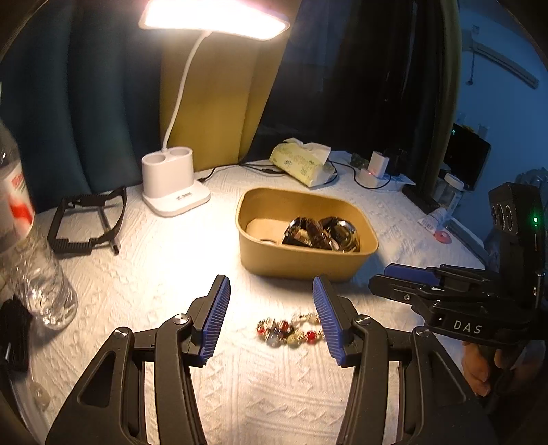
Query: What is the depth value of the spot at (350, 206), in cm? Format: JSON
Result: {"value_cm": 28.6}
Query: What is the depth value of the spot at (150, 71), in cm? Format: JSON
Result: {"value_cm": 24.0}
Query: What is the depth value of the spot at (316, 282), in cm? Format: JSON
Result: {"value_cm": 11.3}
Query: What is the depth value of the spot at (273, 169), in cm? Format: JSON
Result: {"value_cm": 47.2}
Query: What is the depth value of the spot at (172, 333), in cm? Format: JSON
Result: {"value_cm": 6.7}
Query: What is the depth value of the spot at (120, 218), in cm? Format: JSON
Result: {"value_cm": 22.0}
